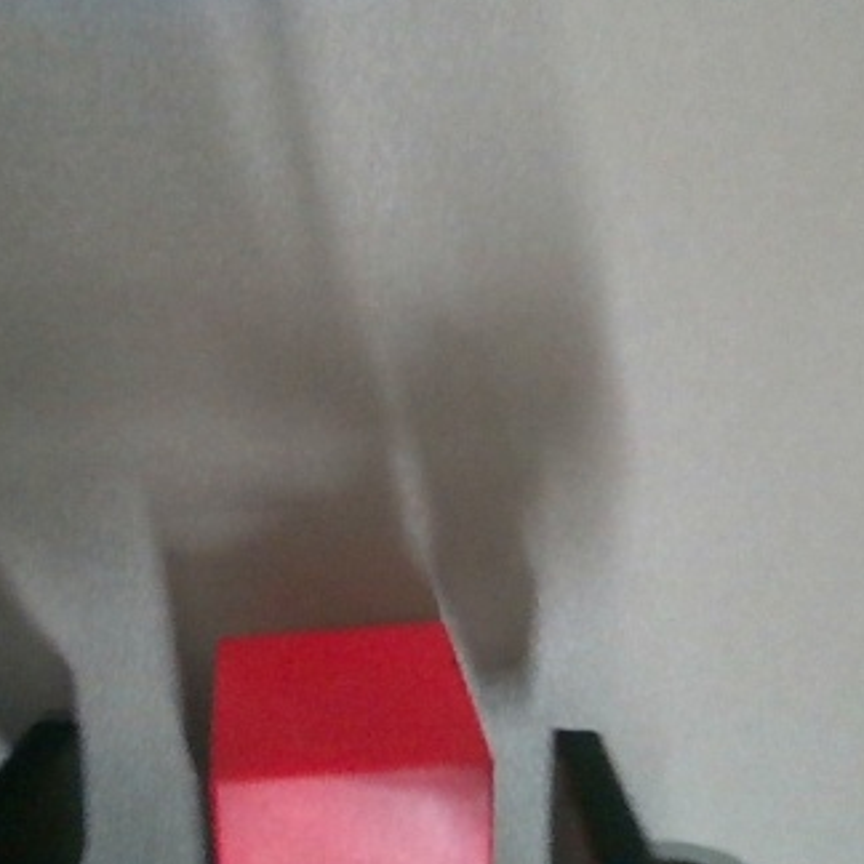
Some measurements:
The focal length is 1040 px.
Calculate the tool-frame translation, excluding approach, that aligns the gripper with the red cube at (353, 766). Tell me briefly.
Approximately 8 mm to the right and 24 mm up.
